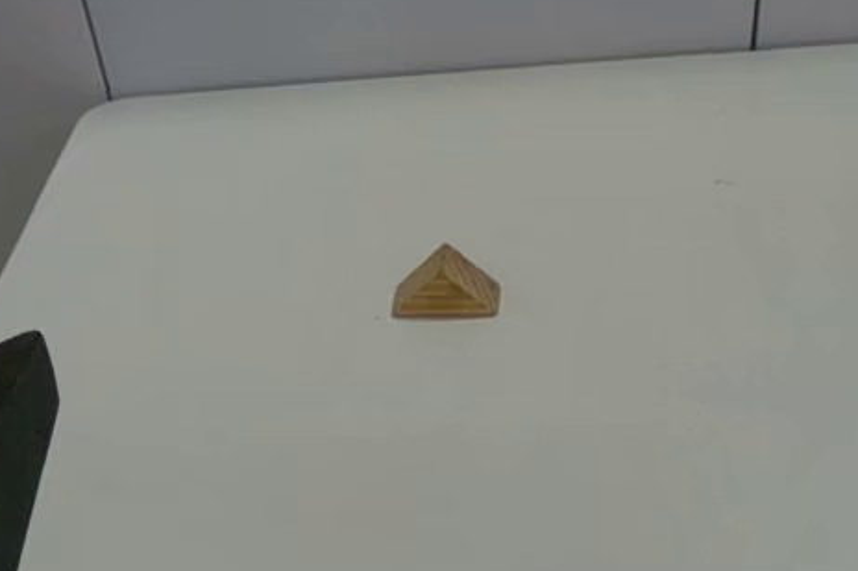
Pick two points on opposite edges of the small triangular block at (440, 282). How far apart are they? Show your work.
Physical span ≈ 4.4 cm
Edges: (399, 283), (495, 281)
Span in pixels = sqrt((495 - 399)^2 + (283 - 281)^2) = 96 px
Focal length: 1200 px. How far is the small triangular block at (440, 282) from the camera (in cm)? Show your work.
Distance = focal length * physical span / span in pixels = 1200 * 4.4 / 96 = 55.0 cm
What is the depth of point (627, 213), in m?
0.596
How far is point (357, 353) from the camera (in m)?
0.524
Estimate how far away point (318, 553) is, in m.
0.436
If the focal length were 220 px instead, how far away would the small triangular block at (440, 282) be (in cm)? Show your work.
Distance = focal length * physical span / span in pixels = 220 * 4.4 / 96 = 10.1 cm
